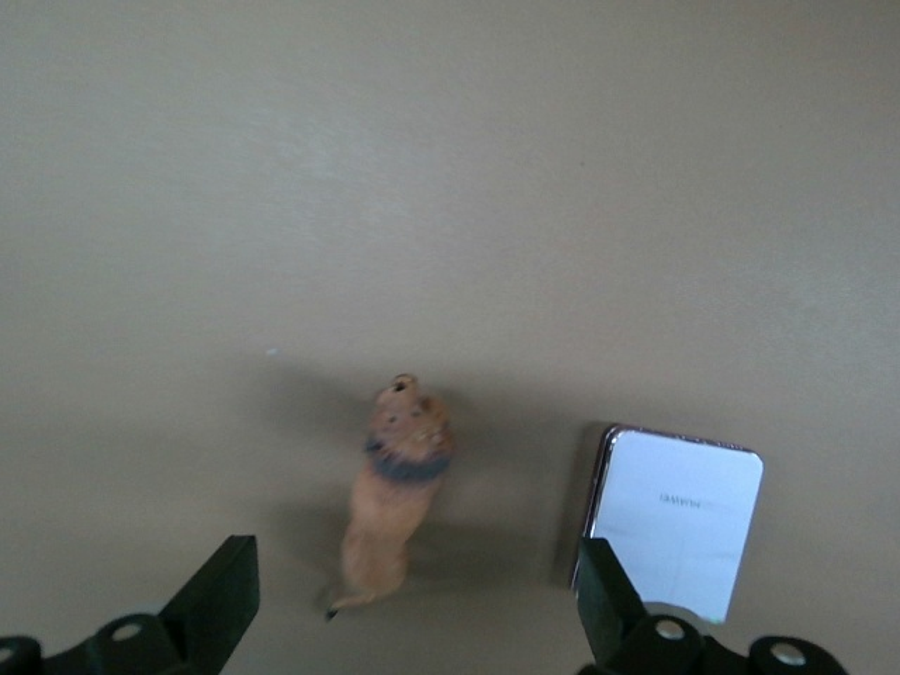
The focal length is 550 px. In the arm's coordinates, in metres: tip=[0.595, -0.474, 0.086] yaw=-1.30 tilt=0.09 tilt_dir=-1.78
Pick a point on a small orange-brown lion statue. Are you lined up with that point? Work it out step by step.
Small orange-brown lion statue: pixel (395, 492)
Where the gripper would land: (418, 490)
Error right in the picture ~ -0.008 m
Error up in the picture ~ 0.000 m
Picture right, in the arm's axes = (cos(yaw), sin(yaw)) = (cos(-1.30), sin(-1.30)) = (0.267, -0.964)
Picture up, in the arm's axes = (-sin(yaw), cos(yaw)) = (0.964, 0.267)
Move = error right * picture right + error up * picture up = -0.008 * (0.267, -0.964) + 0.000 * (0.964, 0.267) = (-0.002, 0.008) m
Target = tip + move = (0.595, -0.474) + (-0.002, 0.008) = (0.593, -0.466) m
Distance to move = sqrt((-0.002)**2 + 0.008**2) = 0.008 m
Lined up (within 0.02 m)? 0.008 < 0.02, so yes
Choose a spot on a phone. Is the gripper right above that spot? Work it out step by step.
Phone: pixel (678, 522)
Where the gripper would land: (418, 490)
Error right in the picture ~ 0.119 m
Error up in the picture ~ -0.033 m
Picture right, in the arm's axes = (cos(yaw), sin(yaw)) = (cos(-1.30), sin(-1.30)) = (0.267, -0.964)
Picture up, in the arm's axes = (-sin(yaw), cos(yaw)) = (0.964, 0.267)
Move = error right * picture right + error up * picture up = 0.119 * (0.267, -0.964) + (-0.033) * (0.964, 0.267) = (0.000, -0.124) m
Target = tip + move = (0.595, -0.474) + (0.000, -0.124) = (0.595, -0.598) m
Distance to move = sqrt(0.000**2 + (-0.124)**2) = 0.124 m
Lined up (within 0.02 m)? 0.124 >= 0.02, so no
